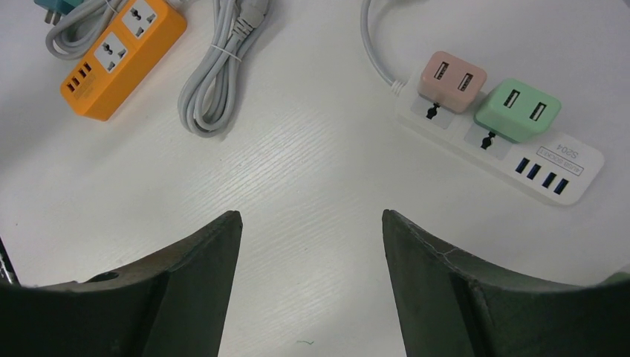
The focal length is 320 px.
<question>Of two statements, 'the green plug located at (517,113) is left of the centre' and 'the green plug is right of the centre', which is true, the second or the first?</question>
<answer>The second.</answer>
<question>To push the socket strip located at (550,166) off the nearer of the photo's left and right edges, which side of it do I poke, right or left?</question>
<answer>Left.</answer>
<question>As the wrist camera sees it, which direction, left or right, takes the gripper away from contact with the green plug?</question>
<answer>Left.</answer>
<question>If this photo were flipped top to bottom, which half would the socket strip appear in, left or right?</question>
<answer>Right.</answer>
